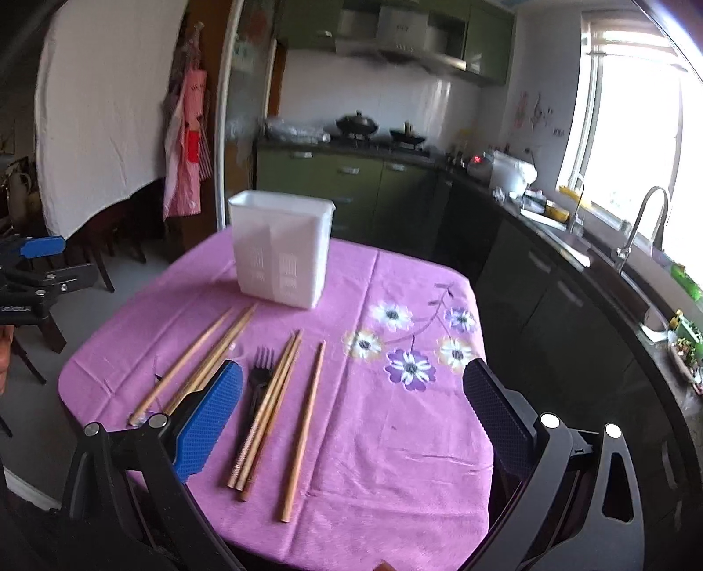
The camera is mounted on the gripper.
Find the distance between the spot at (x=509, y=250) and the camera.
Answer:
0.97 metres
the depth at the spot at (x=236, y=185)?
Answer:
1.49 metres
From the camera, how far is the spot at (x=475, y=110)?
Answer:
1.90 metres
Judging from the image, how far is the spot at (x=322, y=90) from the spot at (x=525, y=415)?
Answer:
2.47 metres
dist the spot at (x=426, y=228) to the spot at (x=475, y=110)?
Answer:
1.33 metres
Depth to the spot at (x=426, y=228), please.
Answer:
1.93 metres
How far away from the viewer does the spot at (x=322, y=90) sit?
Answer:
1.82 metres
I need the actual distance from the spot at (x=302, y=160) to the spot at (x=236, y=185), not the on-screen one.
Answer:
0.51 metres
